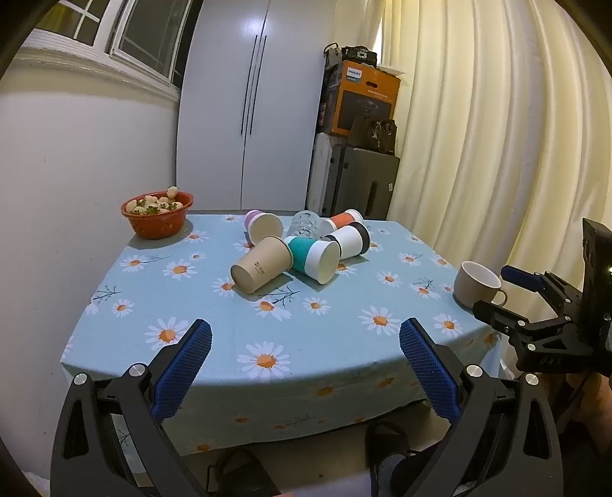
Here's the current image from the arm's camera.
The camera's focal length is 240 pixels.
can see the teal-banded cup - yep
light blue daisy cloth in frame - yep
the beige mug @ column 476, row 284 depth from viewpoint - 13.9 inches
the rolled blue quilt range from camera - no rolled blue quilt in view
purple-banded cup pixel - column 264, row 225
